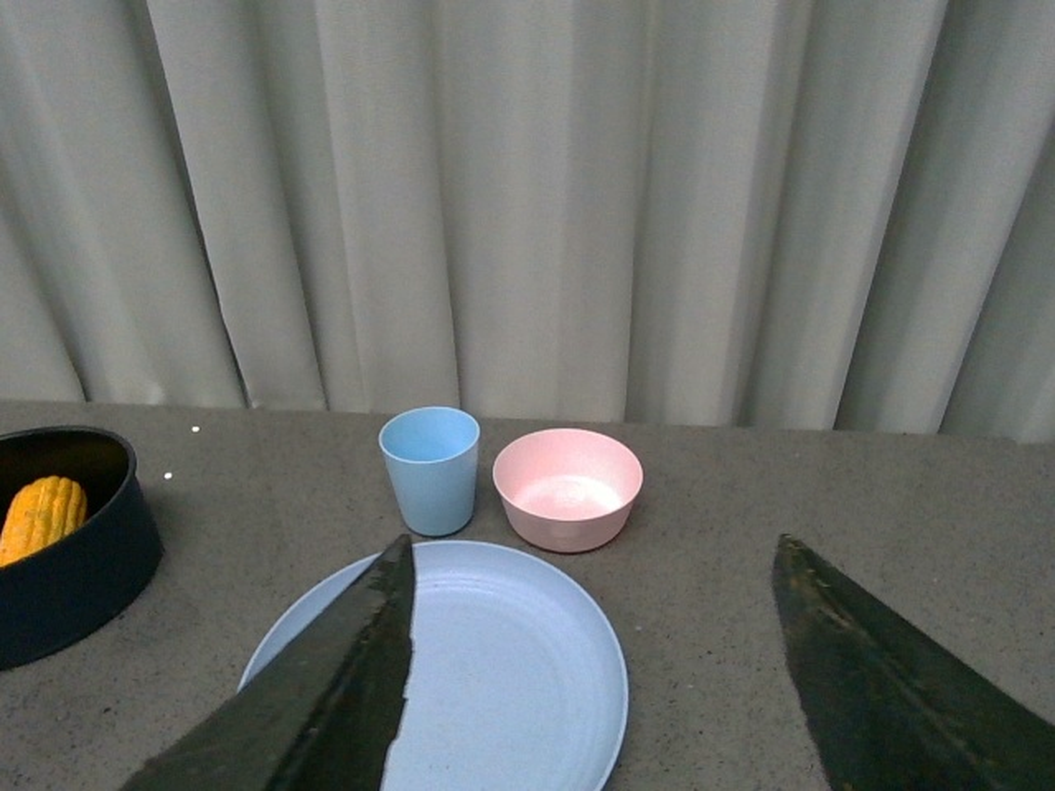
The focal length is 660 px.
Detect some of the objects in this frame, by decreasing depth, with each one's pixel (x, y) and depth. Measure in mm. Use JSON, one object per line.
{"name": "pink bowl", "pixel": [564, 490], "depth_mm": 576}
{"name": "gray curtain", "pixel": [834, 213], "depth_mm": 574}
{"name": "blue cup", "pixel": [431, 454], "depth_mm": 553}
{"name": "yellow corn", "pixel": [45, 511], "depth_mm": 487}
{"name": "black pot", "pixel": [58, 595], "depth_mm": 419}
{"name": "light blue plate", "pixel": [518, 679], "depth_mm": 407}

